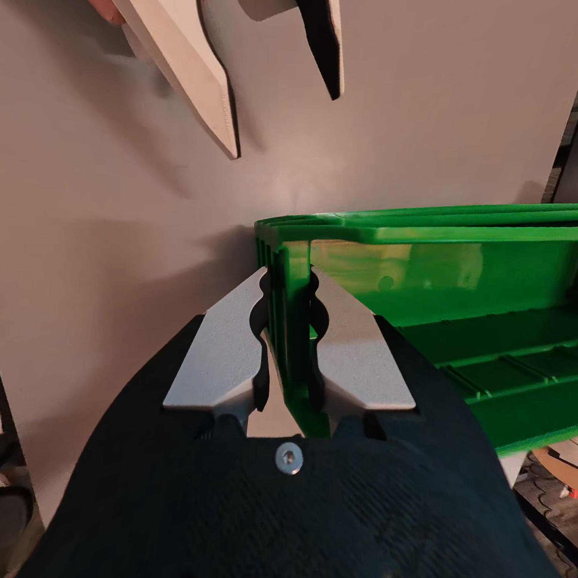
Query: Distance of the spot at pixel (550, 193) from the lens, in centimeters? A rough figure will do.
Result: The camera is 32 centimeters from the spot at pixel (550, 193).
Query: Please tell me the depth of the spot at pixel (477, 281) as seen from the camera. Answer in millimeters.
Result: It's 234 millimeters away.
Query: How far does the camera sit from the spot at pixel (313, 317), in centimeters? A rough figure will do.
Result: 11 centimeters or so.
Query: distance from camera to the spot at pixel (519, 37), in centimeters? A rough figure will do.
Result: About 24 centimeters.
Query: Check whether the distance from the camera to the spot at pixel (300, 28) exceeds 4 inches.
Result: Yep
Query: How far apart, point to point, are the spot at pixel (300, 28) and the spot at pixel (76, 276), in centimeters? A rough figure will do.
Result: Somewhere around 28 centimeters.
